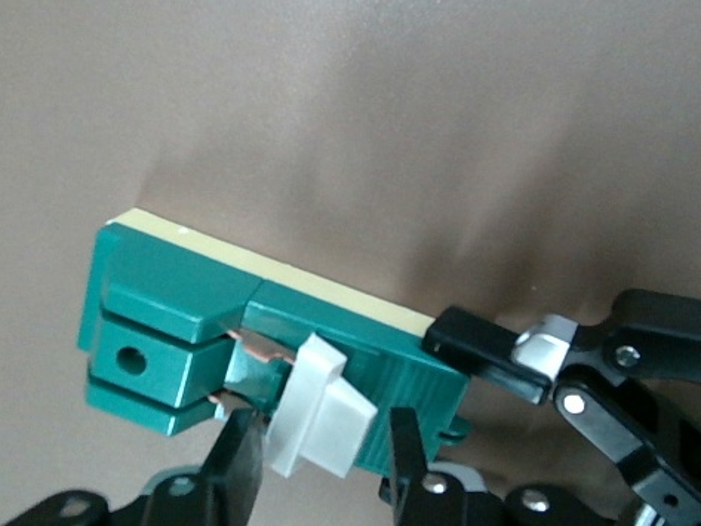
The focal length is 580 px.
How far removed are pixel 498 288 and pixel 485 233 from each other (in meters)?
0.018

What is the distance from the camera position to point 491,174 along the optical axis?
6.59 inches

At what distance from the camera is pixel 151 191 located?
0.187 metres

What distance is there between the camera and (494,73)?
158 millimetres

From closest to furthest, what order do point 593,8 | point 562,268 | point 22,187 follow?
point 593,8, point 562,268, point 22,187

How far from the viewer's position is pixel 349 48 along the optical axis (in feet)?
0.532

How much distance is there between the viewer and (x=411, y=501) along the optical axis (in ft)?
0.372

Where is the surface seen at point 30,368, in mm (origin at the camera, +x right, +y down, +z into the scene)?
(-121, 40, 219)

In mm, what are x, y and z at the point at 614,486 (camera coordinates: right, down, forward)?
(90, 76, 196)

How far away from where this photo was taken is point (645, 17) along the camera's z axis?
14.7cm

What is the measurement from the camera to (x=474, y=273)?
0.178 metres

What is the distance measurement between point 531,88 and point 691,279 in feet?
0.245

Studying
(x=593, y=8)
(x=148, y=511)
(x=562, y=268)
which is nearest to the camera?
(x=148, y=511)

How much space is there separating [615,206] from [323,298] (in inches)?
3.52

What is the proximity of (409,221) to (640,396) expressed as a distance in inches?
3.22

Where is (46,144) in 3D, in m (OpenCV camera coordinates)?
(-0.100, -0.039, 0.187)

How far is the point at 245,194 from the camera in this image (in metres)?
0.182

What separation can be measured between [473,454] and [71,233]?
6.21 inches

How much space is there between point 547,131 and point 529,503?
0.100m

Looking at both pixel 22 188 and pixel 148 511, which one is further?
pixel 22 188

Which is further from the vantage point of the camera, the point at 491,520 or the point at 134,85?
the point at 134,85

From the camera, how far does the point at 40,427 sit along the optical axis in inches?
8.96

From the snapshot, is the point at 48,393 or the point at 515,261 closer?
the point at 515,261
